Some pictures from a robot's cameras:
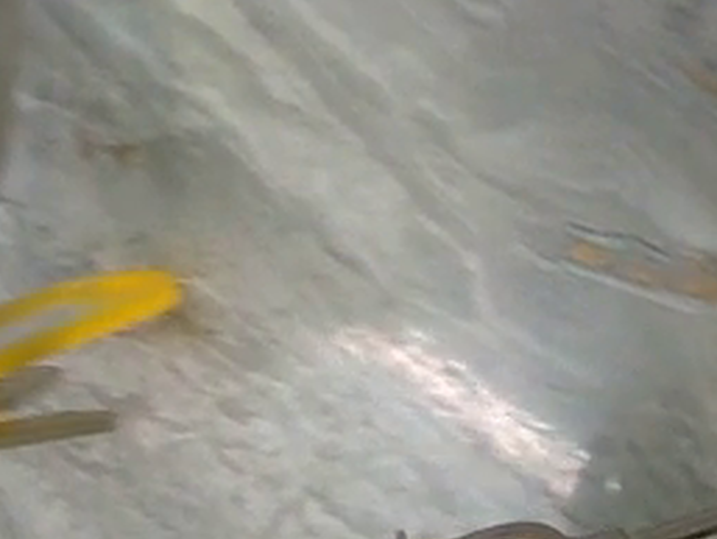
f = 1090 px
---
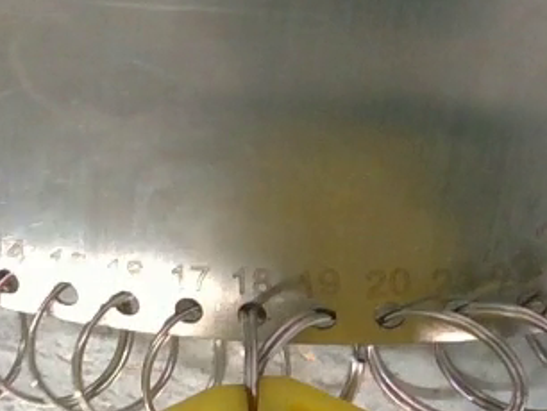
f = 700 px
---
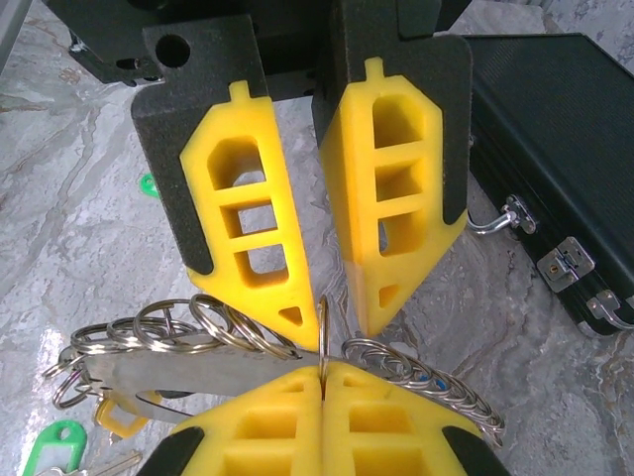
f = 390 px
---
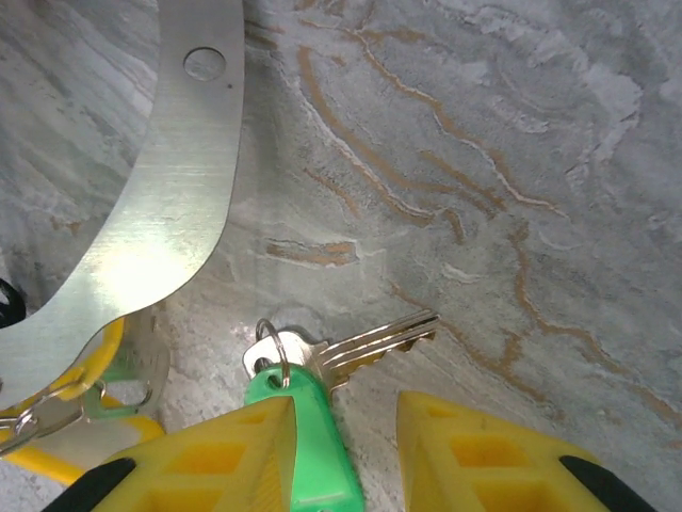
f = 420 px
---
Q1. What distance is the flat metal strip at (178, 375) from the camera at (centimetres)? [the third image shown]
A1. About 11.5 centimeters

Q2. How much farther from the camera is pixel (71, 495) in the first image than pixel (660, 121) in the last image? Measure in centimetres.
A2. 8.2 centimeters

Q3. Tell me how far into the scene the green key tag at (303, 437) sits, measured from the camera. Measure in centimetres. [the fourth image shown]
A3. About 10.6 centimeters

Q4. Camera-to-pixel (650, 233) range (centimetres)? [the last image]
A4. About 8.4 centimeters

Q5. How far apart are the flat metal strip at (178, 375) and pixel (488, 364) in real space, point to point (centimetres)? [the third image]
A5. About 21.7 centimeters

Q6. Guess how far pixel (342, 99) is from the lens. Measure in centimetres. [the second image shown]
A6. About 9.2 centimeters

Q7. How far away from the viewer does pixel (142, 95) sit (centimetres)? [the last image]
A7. About 11.6 centimeters

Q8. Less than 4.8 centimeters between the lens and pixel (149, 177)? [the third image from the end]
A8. No

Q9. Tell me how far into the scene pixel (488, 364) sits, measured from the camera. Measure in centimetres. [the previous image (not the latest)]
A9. About 25.9 centimeters

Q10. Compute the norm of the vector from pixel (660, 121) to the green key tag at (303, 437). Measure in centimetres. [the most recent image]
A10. About 10.7 centimeters

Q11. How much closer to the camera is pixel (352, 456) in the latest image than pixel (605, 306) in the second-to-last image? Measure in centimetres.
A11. 14.7 centimeters

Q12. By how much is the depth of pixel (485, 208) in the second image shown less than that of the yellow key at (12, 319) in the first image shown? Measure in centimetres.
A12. 5.0 centimeters

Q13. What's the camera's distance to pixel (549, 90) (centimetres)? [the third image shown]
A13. About 34.9 centimeters

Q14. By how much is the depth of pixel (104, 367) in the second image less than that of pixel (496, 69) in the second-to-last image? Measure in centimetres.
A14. 23.8 centimeters

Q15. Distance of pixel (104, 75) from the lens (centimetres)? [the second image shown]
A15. About 9.6 centimeters

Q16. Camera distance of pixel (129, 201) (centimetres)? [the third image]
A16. About 28.4 centimeters

